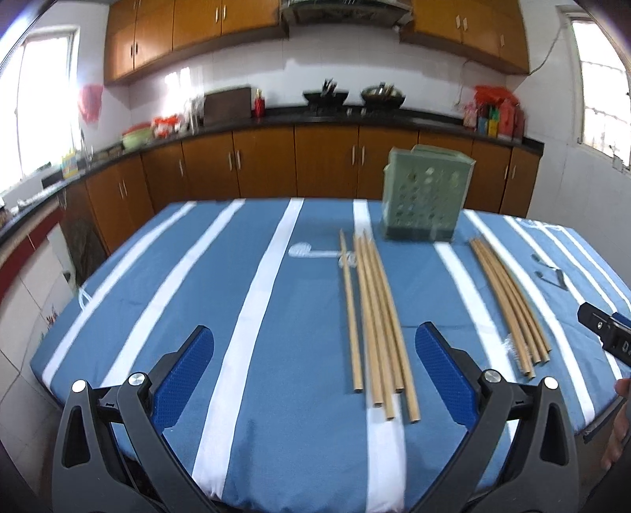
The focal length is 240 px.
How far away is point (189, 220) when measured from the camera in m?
0.453

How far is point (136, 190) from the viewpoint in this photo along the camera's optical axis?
53.39 inches

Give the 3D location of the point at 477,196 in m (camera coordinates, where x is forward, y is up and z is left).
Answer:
(1.460, 0.439, -1.191)

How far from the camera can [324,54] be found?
56.21 inches

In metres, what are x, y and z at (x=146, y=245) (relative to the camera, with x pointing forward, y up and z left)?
(0.374, 0.020, 0.312)

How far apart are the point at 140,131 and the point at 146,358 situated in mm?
2165

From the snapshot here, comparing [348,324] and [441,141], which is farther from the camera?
[441,141]

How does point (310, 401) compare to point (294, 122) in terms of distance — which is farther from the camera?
point (294, 122)

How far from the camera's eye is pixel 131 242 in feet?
1.261

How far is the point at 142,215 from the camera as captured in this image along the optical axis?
57.07 inches

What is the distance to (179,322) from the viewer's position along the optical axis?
23.5cm

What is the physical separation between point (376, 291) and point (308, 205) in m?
0.270

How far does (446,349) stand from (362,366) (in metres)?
0.129

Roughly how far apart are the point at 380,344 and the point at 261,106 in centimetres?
195.7

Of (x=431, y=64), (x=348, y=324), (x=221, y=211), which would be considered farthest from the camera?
(x=431, y=64)

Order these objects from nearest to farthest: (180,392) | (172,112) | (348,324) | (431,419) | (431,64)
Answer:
(180,392) < (431,419) < (348,324) < (431,64) < (172,112)

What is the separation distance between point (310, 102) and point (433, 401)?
1712mm

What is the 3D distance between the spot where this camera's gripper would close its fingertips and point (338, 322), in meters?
0.116

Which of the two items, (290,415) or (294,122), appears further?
(294,122)

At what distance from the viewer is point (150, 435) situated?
0.040 meters

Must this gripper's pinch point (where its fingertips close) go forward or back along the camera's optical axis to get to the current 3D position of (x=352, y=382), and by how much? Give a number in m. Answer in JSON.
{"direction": "forward", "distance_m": 0.053}

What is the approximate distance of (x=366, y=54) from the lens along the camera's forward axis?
1405 millimetres

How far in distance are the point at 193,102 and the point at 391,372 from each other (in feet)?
7.227

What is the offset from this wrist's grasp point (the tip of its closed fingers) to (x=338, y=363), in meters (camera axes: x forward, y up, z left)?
(0.070, -0.060, -0.021)

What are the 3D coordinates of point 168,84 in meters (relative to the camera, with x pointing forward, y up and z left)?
(1.501, 1.570, 1.340)

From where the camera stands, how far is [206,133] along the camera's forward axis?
50.88 inches

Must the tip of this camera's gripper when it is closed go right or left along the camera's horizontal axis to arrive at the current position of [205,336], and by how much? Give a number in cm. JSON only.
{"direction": "left", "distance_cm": 5.1}
